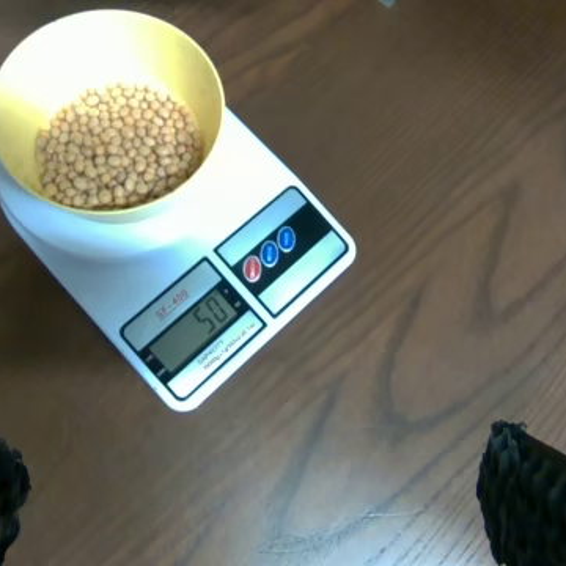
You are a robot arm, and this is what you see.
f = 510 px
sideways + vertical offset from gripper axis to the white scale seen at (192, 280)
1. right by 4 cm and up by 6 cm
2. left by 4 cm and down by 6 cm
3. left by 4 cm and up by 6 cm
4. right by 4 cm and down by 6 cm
2. left by 4 cm and down by 6 cm

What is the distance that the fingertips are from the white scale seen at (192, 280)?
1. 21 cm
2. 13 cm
1. 21 cm

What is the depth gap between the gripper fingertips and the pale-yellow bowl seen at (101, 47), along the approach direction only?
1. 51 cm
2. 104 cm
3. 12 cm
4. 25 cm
4. 25 cm

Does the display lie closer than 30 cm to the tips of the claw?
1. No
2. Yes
2. Yes

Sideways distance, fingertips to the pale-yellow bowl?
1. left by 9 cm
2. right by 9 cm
1. left by 9 cm

